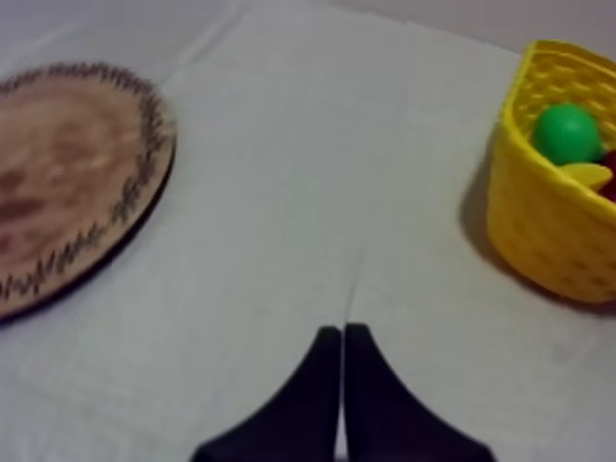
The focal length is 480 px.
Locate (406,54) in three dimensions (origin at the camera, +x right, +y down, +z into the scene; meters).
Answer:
(0.108, -0.201, 0.508)

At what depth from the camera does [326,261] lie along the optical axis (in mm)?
320

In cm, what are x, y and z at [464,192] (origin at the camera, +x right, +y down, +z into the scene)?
(12.6, -3.2, 37.2)

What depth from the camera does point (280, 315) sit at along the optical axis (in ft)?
0.953

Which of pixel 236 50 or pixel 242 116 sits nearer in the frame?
pixel 242 116

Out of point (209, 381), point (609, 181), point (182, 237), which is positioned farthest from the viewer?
point (609, 181)

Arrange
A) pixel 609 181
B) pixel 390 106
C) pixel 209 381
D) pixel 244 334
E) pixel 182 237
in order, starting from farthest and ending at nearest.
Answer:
pixel 390 106
pixel 609 181
pixel 182 237
pixel 244 334
pixel 209 381

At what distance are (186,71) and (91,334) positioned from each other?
0.944 feet

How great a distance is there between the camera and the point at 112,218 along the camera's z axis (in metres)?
0.318

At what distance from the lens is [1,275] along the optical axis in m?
0.285

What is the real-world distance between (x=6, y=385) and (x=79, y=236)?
0.114 meters

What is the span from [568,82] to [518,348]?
0.847 ft

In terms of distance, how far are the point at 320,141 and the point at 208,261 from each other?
0.147m

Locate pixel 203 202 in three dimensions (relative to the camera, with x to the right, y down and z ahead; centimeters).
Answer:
(-7.7, -2.1, 34.5)

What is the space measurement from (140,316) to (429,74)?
380mm

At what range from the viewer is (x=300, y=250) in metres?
0.324

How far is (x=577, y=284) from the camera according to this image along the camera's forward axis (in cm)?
28.7

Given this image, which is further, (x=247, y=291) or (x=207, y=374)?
(x=247, y=291)

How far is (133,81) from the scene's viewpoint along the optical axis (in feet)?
1.391

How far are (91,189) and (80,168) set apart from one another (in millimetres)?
32

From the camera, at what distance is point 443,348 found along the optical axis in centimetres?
28.2

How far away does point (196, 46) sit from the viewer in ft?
1.600

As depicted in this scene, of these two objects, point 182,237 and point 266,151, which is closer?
point 182,237
